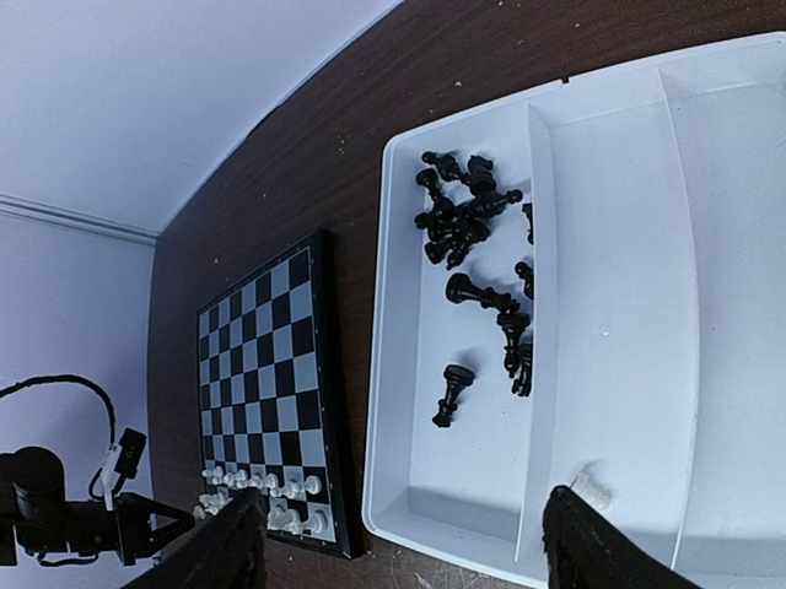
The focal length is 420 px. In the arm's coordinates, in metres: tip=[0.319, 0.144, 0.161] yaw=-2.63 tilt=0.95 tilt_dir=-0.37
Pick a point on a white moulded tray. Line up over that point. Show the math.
White moulded tray: at (647, 162)
Going straight down, the gripper lands at: (590, 443)
Offset right in the image ≈ 0.056 m
Offset up in the image ≈ 0.147 m
Image right, in the arm's axes = (cos(yaw), sin(yaw)) = (cos(-2.63), sin(-2.63)) = (-0.872, -0.490)
Image up, in the arm's axes = (-sin(yaw), cos(yaw)) = (0.490, -0.872)
Move = offset right × image right + offset up × image up = 0.056 × (-0.872, -0.490) + 0.147 × (0.490, -0.872) = (0.023, -0.156) m
Goal = tip + move = (0.319, 0.144) + (0.023, -0.156) = (0.342, -0.012) m
Length of the move = √(0.023² + (-0.156)²) = 0.158 m
Lined up before moving (within 0.02 m)? 0.158 ≥ 0.02, so no
